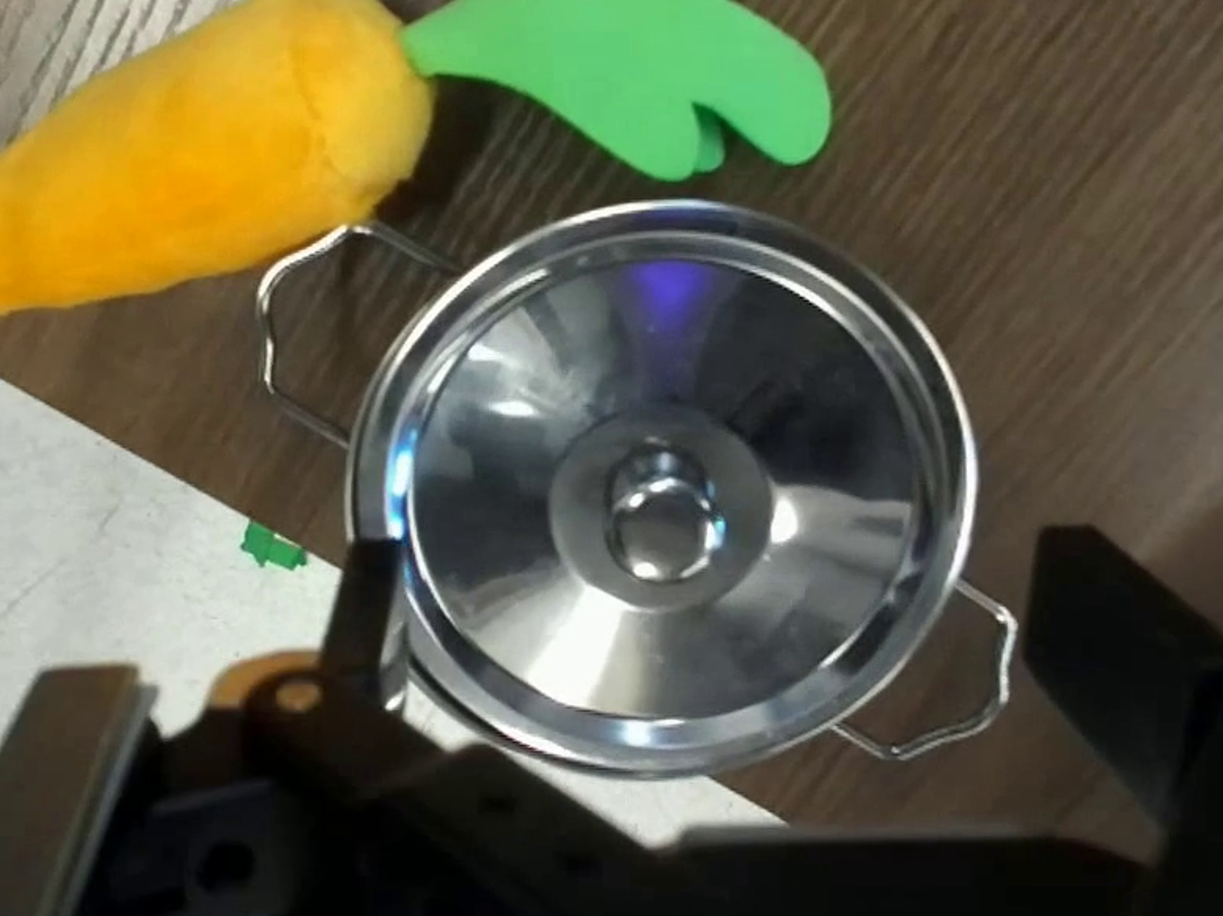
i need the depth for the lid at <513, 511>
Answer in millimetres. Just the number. 193
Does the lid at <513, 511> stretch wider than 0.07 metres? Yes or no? yes
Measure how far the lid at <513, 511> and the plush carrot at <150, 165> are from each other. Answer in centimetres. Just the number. 7.8
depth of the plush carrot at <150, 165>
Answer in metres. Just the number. 0.173
